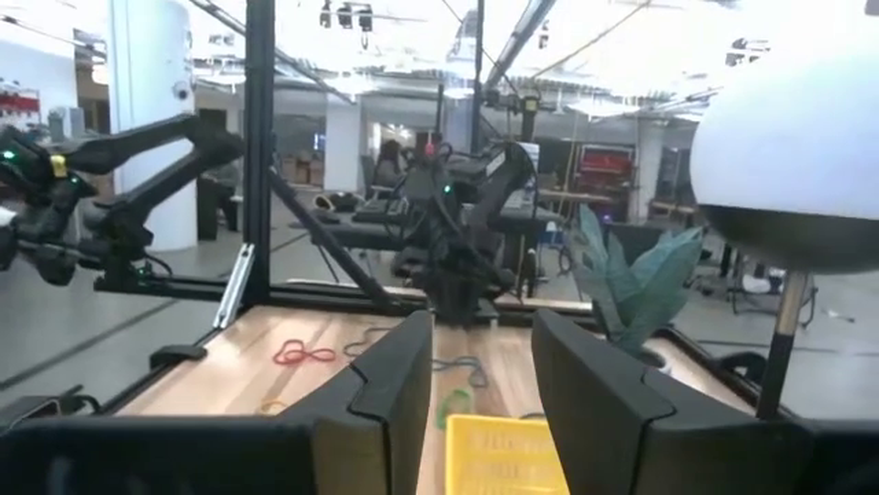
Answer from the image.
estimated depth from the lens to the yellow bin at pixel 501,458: 36.7 cm
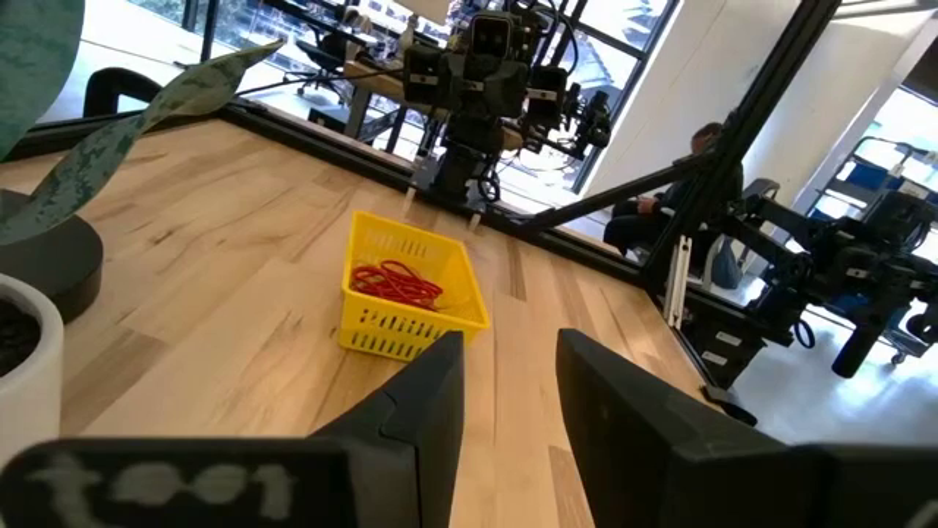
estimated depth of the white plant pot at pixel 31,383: 17.2 cm
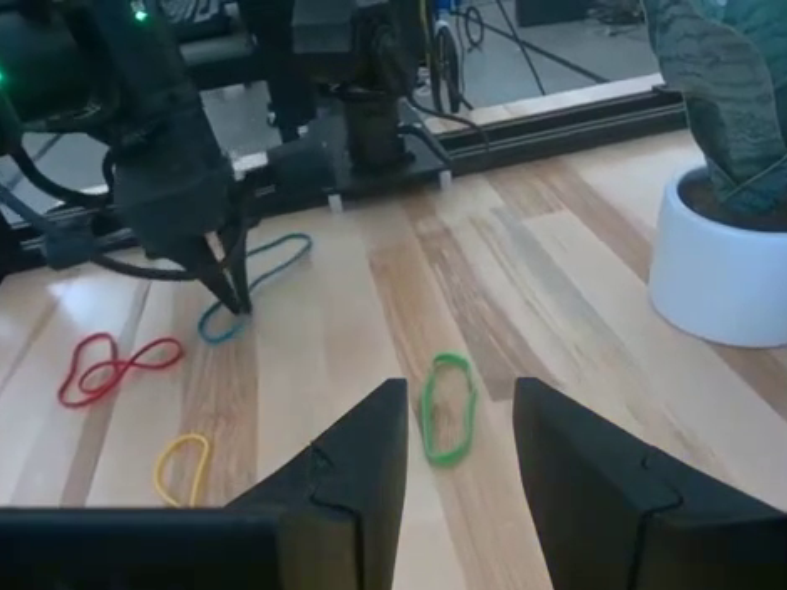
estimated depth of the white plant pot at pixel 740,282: 28.8 cm
